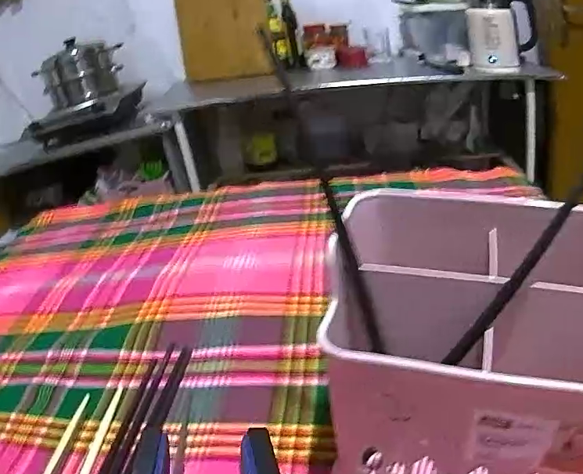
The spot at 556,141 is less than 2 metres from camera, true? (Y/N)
Y.
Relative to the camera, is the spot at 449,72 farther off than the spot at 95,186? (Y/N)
N.
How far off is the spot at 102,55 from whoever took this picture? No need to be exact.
1.3 metres.
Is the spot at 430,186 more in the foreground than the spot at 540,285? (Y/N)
N.
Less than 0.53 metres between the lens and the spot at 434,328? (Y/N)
Y.
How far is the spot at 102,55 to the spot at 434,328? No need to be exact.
1.4 metres.
